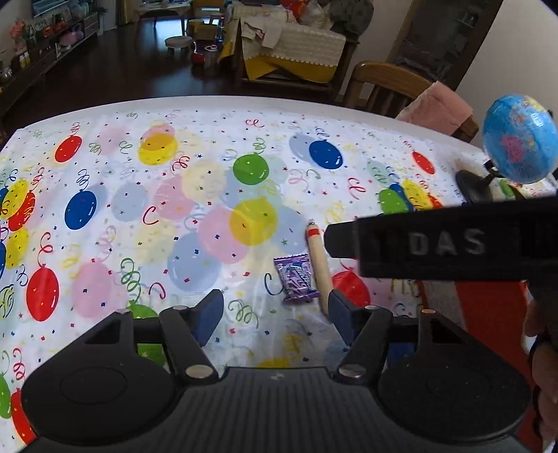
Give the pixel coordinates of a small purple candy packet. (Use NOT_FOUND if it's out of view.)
(296, 277)

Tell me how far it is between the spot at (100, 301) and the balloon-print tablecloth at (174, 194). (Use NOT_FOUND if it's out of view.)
The spot at (100, 301) and the balloon-print tablecloth at (174, 194) are 0.117 metres apart.

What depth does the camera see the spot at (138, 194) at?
Looking through the camera, the spot at (138, 194) is about 0.221 metres away.

